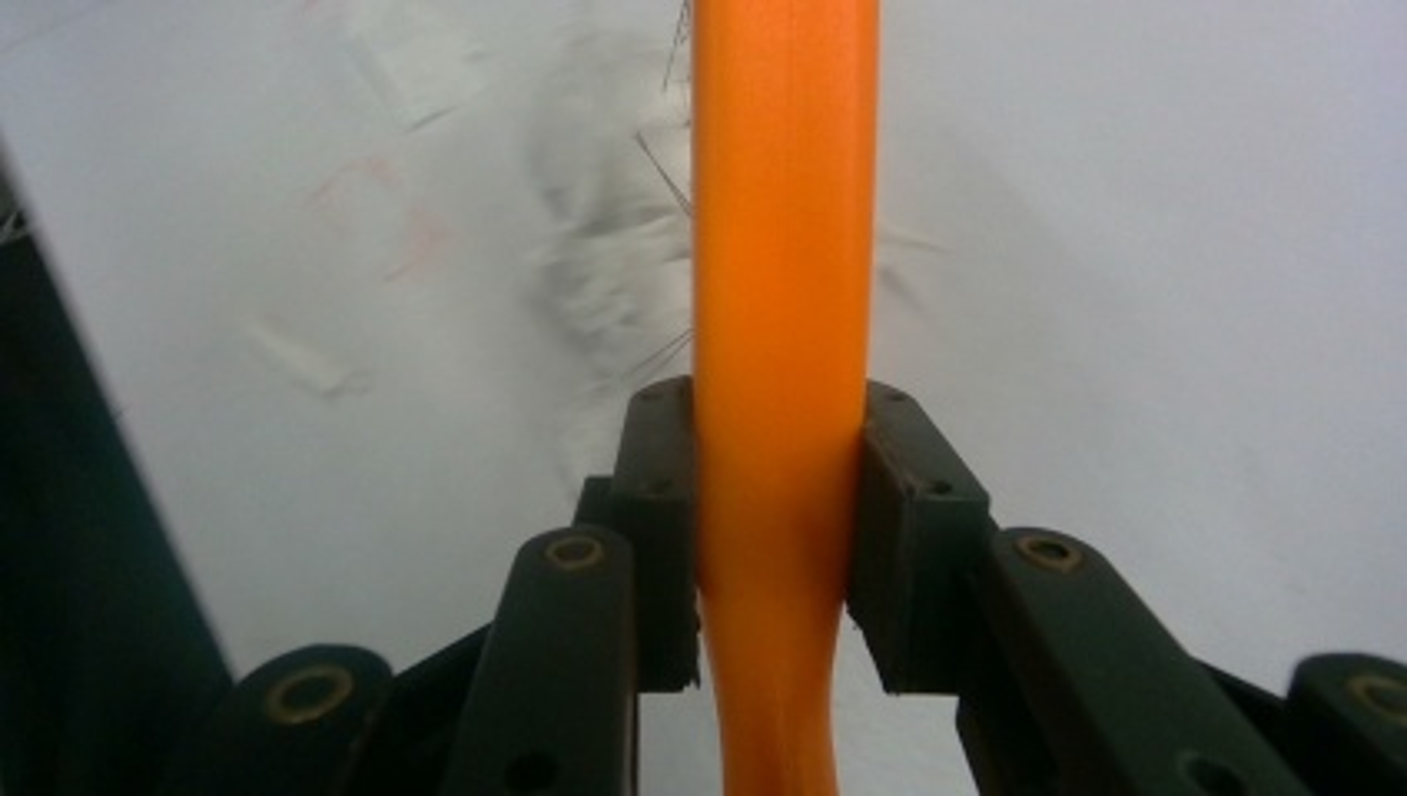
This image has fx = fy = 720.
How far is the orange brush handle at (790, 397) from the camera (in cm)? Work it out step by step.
Physical size ≈ 2.0 cm
Endpoints: (698, 397), (861, 397)
Size in pixels = 861 − 698 = 163 px
Depth = focal length × physical size ÷ size in pixels = 720 × 2.0 ÷ 163 = 8.8 cm
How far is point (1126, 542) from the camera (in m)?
0.210
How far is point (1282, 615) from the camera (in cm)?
20.4
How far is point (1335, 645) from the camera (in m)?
0.202
